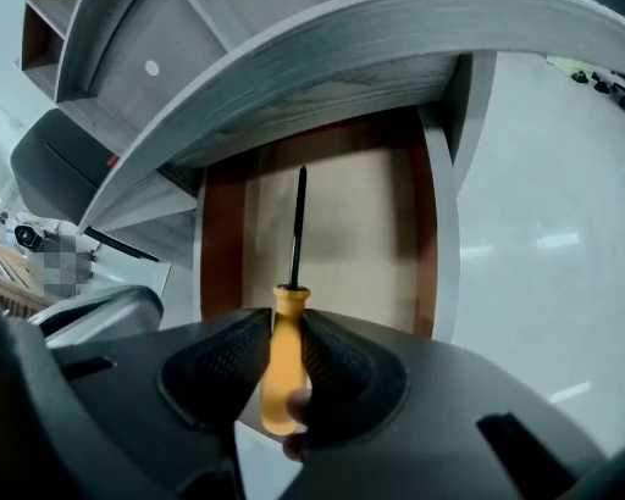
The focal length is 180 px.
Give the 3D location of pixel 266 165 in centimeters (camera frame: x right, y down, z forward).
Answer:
(-5.0, -9.3, 18.5)

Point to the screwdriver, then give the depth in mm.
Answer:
(287, 335), 108 mm

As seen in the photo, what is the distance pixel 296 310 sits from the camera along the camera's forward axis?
0.357 ft

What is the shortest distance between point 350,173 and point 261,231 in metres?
0.106

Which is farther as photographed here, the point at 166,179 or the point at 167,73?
the point at 167,73

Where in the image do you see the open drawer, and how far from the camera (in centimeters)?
[330, 226], 16.3 centimeters

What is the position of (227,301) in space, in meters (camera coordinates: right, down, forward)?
(-0.087, 0.056, 0.179)

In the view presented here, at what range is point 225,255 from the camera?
0.174 meters

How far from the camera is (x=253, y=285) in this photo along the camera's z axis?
19.4cm

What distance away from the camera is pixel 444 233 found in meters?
0.085

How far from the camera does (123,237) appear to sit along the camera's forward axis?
0.448m

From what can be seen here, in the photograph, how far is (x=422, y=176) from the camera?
0.104m

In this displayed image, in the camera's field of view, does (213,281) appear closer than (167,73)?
Yes

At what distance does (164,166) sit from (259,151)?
0.108 metres

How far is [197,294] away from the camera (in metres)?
0.150

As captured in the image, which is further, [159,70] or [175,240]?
[175,240]

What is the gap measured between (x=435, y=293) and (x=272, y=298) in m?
0.144

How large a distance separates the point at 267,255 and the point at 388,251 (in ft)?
0.376

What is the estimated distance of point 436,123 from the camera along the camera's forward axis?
0.261ft
